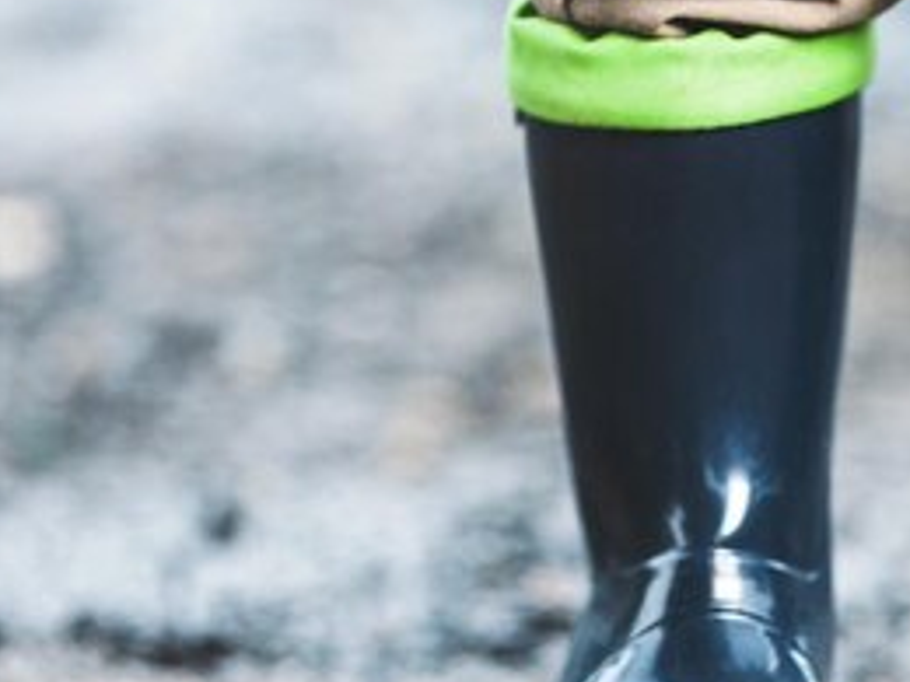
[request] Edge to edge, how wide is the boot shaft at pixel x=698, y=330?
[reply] Around 7.2 cm, I'd say.
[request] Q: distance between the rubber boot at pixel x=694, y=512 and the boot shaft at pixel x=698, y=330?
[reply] About 4.6 cm.
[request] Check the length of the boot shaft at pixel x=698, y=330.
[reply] About 10.3 cm.
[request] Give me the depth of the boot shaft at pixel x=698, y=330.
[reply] I'd say 101.0 cm.
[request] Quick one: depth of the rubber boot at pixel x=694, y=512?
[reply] That's 101.9 cm.
